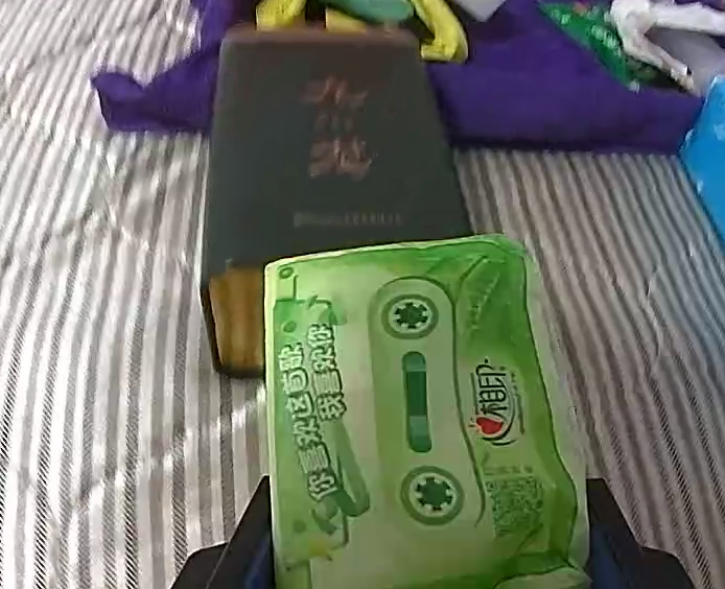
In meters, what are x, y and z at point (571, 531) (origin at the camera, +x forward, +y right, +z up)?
(0.095, 0.034, -0.039)

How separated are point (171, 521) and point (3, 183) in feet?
0.587

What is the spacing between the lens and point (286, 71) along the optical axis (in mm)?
216

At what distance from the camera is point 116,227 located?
251 millimetres

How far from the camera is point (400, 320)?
0.115 metres

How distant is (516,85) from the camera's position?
0.892 feet

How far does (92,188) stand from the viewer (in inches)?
10.30

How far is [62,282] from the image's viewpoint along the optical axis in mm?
234

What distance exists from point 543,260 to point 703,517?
0.124 m

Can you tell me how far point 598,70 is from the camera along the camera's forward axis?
0.334 m

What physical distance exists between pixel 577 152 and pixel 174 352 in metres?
0.215

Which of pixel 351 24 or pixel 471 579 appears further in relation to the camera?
pixel 351 24

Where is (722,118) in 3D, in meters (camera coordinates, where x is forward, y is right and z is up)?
(0.269, 0.173, 0.089)

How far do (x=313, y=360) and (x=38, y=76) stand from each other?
289 millimetres

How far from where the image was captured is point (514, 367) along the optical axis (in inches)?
4.36

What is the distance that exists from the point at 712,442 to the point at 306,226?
0.574 ft

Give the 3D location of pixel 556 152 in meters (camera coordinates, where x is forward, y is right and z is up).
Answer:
(0.303, 0.095, 0.071)

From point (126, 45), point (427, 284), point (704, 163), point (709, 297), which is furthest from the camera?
point (126, 45)

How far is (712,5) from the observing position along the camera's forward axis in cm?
38.1

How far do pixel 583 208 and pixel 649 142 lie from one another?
6.5cm

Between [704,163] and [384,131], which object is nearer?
[384,131]

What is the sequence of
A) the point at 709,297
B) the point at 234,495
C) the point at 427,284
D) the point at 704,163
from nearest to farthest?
the point at 427,284, the point at 234,495, the point at 709,297, the point at 704,163

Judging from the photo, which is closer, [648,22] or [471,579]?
[471,579]
